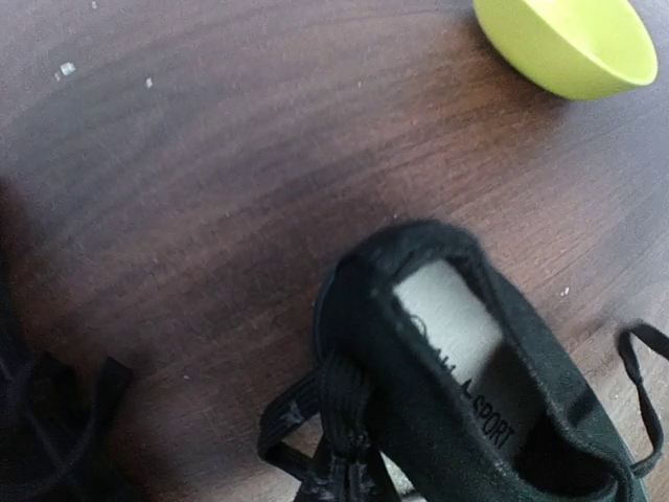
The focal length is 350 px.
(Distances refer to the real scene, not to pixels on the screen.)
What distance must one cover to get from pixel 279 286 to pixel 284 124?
64 mm

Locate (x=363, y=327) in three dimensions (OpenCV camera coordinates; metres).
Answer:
(0.005, 0.017, 0.090)

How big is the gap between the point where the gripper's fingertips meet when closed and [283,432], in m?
0.023

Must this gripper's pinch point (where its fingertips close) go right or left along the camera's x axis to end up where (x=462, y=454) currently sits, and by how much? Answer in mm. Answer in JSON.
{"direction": "right", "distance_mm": 31}

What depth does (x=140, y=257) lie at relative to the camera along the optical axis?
116 millimetres

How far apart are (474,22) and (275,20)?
0.360 ft

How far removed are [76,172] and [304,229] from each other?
0.102m

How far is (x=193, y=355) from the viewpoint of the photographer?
11.4 centimetres

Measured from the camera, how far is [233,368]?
11.6 centimetres

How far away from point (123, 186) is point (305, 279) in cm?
8.2

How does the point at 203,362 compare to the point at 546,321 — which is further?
the point at 546,321

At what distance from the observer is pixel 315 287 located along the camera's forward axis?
0.125 metres

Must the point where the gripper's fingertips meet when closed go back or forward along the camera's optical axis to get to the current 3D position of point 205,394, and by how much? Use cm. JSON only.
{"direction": "forward", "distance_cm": 2.0}

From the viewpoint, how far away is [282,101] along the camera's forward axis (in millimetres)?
133

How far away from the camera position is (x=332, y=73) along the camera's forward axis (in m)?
0.138

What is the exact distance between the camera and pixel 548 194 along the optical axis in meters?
0.147

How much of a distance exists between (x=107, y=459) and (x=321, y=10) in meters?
0.217

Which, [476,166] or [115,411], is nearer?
[115,411]

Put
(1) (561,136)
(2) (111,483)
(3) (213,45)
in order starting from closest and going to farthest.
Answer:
(2) (111,483), (3) (213,45), (1) (561,136)

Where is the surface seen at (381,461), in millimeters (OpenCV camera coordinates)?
(9, 47, 73)

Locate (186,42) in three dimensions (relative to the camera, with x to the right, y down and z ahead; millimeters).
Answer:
(-73, -102, 131)

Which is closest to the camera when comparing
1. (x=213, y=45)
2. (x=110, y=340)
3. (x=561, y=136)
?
(x=110, y=340)

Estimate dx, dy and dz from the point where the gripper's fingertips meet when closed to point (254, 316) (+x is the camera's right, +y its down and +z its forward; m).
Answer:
(-0.032, -0.034, 0.027)

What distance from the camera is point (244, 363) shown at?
11.7 cm

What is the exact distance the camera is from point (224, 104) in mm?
129

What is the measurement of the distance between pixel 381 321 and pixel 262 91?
106mm

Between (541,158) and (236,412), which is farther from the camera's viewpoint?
(541,158)
